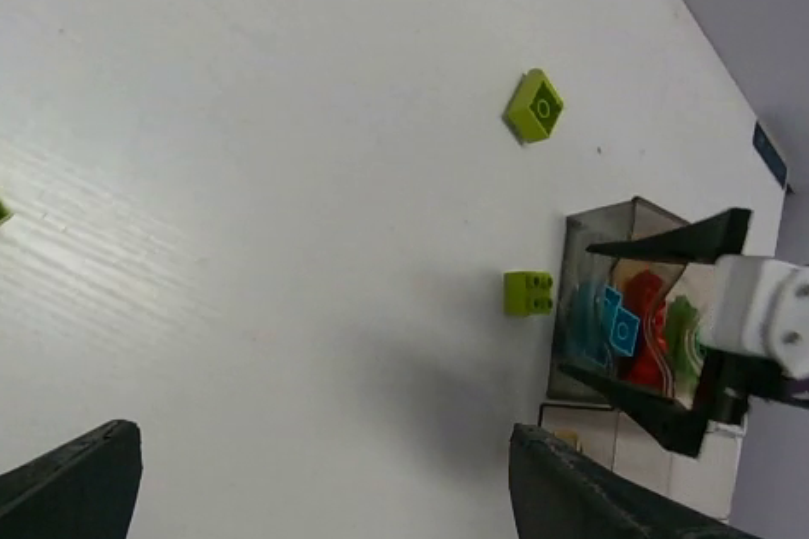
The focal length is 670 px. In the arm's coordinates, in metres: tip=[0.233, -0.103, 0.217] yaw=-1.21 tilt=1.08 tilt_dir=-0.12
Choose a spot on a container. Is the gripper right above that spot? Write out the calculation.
Container: at (630, 226)
Going straight down, the gripper lands at: (45, 405)
Error right in the image ≈ 0.389 m
Error up in the image ≈ 0.124 m
Image right, in the arm's axes = (cos(yaw), sin(yaw)) = (cos(-1.21), sin(-1.21)) = (0.353, -0.936)
Image up, in the arm's axes = (-sin(yaw), cos(yaw)) = (0.936, 0.353)
Move = error right · image right + error up · image up = 0.389 · (0.353, -0.936) + 0.124 · (0.936, 0.353) = (0.253, -0.320) m
Target = tip + move = (0.233, -0.103) + (0.253, -0.320) = (0.486, -0.423) m
Length of the move = √(0.253² + (-0.320)²) = 0.408 m
Lined up (within 0.02 m)? 0.408 ≥ 0.02, so no
